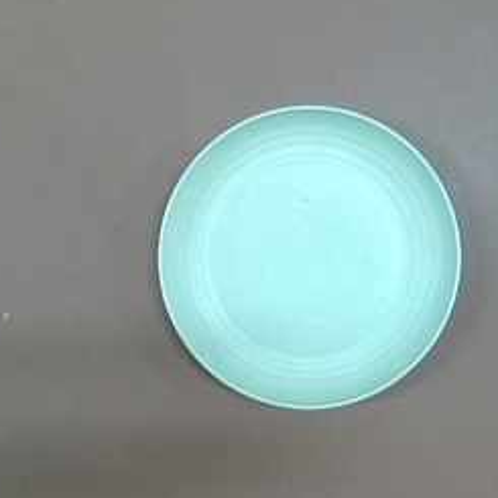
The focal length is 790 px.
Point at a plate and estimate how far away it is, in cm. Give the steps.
Location: (307, 246)
Edge pixels: (159, 257), (460, 257)
Size in the image = 460 - 159 = 301 px
Physical size ~ 22.5 cm
Distance from the camera = focal length * physical size / size in the image = 790 * 22.5 / 301 = 59.1 cm
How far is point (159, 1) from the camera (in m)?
0.591
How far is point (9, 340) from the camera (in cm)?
62.0
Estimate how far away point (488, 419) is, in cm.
61.3
